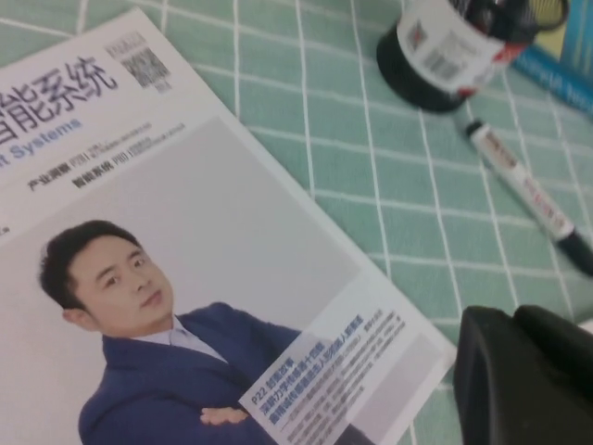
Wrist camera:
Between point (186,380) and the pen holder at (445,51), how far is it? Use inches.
10 in or so.
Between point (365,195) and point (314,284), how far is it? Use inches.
3 in or so.
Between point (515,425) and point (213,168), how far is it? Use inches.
10 in or so.
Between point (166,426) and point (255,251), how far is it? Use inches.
4 in or so.
